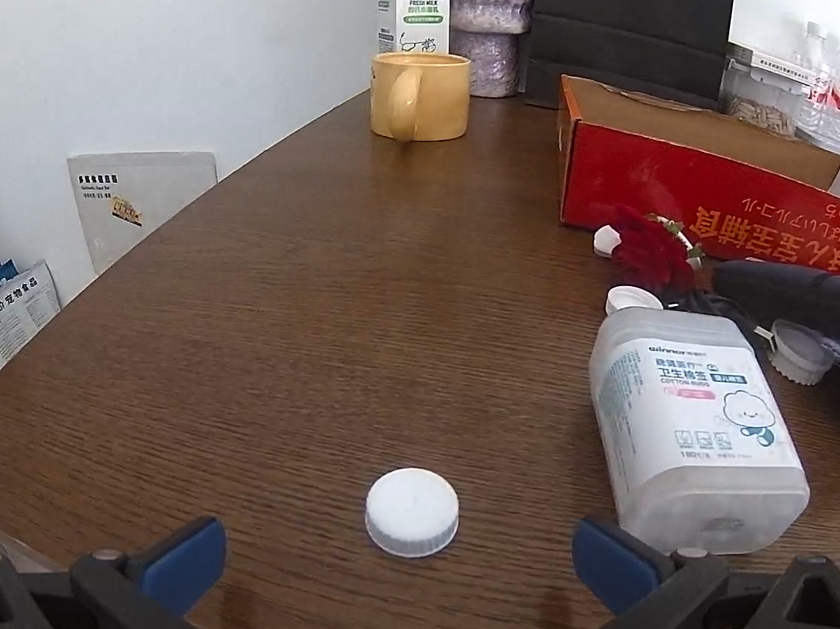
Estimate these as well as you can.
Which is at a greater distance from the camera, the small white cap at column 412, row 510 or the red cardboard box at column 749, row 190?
the red cardboard box

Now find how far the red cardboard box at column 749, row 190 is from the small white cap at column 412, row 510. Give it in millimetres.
293 millimetres

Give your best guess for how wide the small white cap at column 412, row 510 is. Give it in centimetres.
2.9 centimetres

